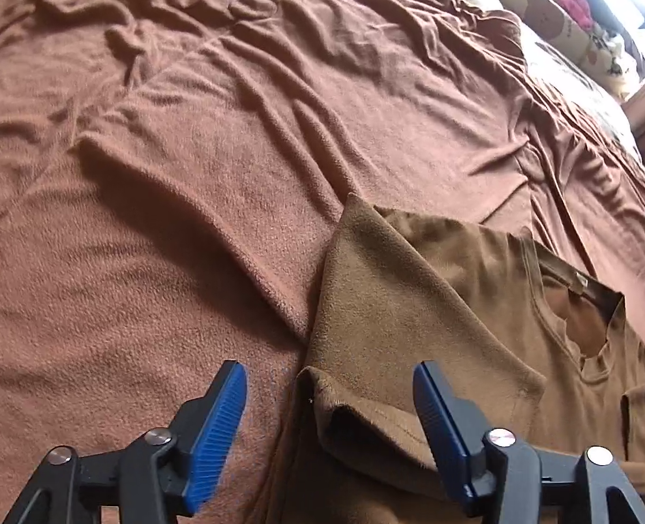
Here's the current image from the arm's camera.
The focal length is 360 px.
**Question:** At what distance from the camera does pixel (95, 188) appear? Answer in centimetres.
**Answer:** 17.5

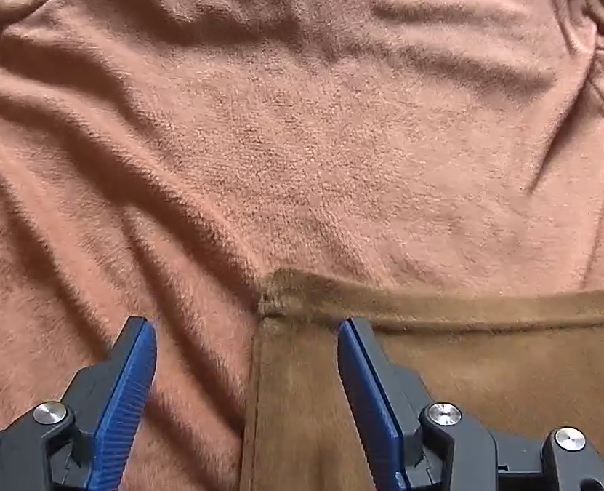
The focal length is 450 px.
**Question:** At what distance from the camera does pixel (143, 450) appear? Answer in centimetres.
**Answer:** 12.8

